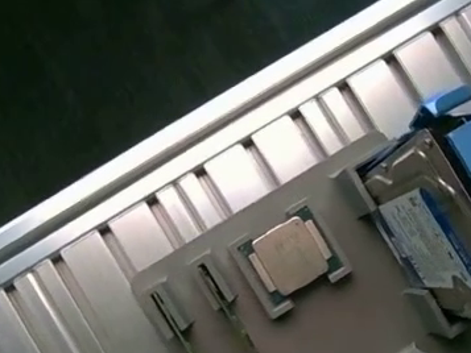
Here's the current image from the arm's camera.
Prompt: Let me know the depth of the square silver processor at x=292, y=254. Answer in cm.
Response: I'd estimate 34.6cm.

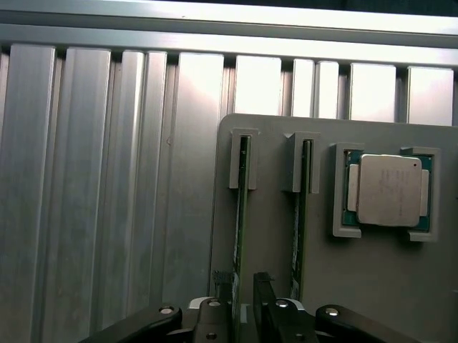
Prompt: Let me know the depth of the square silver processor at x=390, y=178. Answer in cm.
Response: I'd estimate 16.9cm.

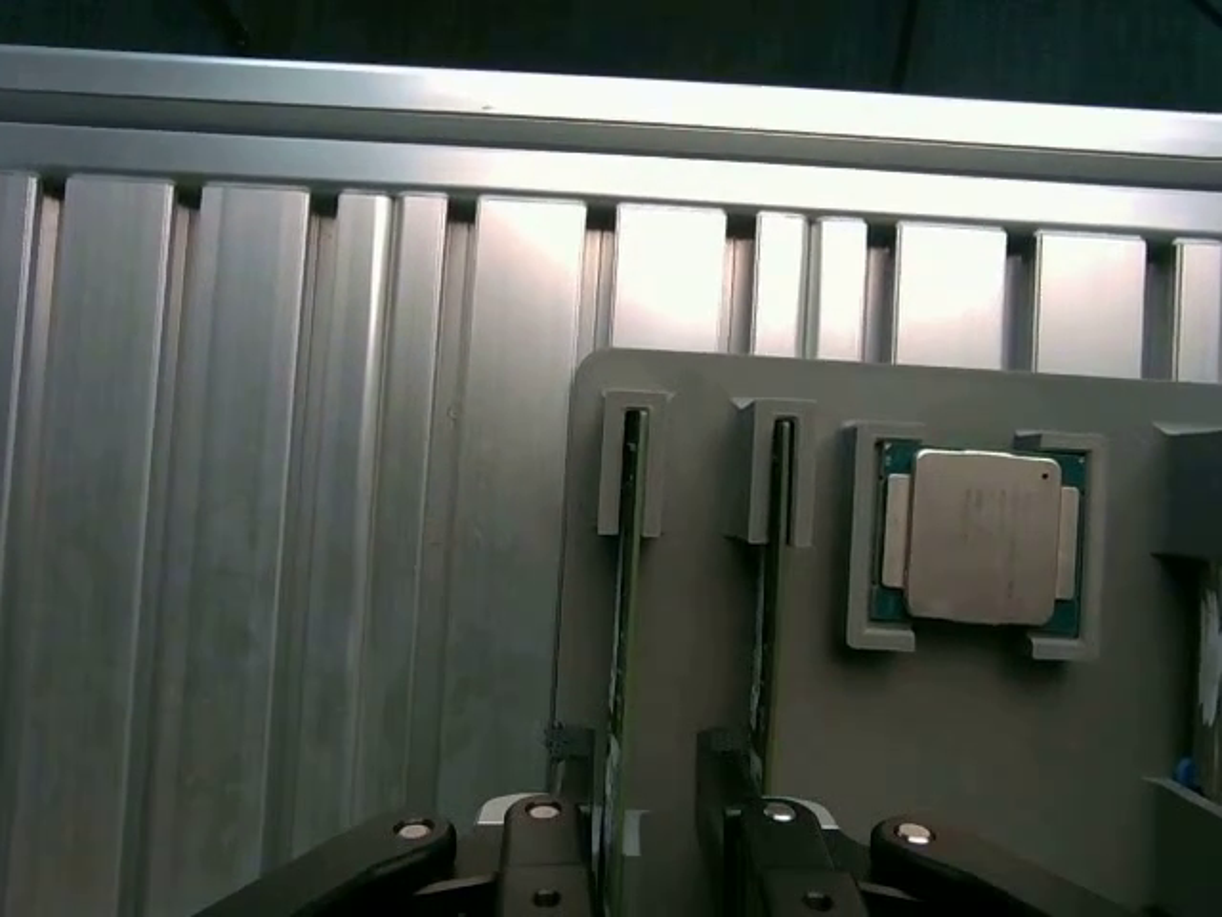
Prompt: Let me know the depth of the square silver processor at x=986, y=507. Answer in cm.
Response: I'd estimate 18.8cm.

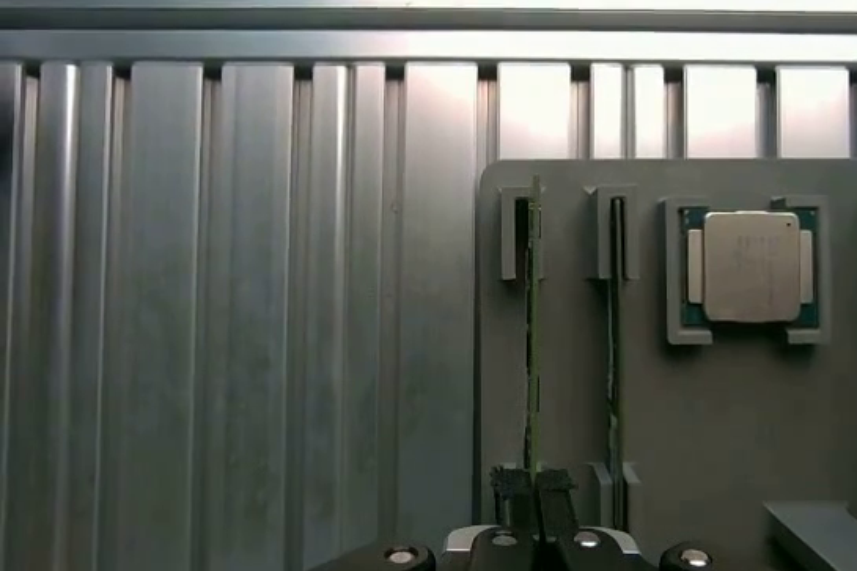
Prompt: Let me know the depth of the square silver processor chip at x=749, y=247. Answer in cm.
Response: I'd estimate 23.8cm.

